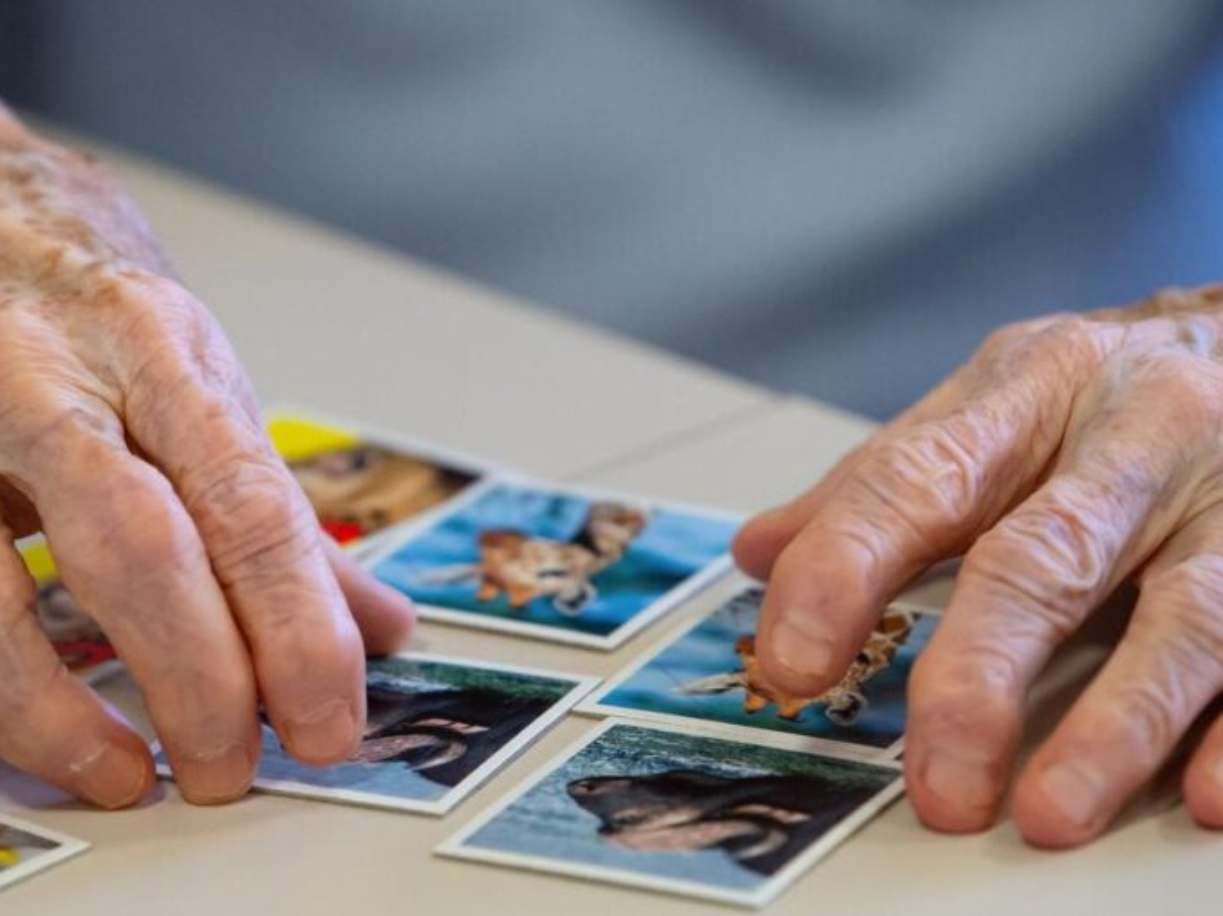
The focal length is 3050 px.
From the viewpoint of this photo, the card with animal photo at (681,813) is 0.462 metres away.
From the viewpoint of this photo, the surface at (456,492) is 0.604 metres away.
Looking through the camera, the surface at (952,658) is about 0.453 metres away.
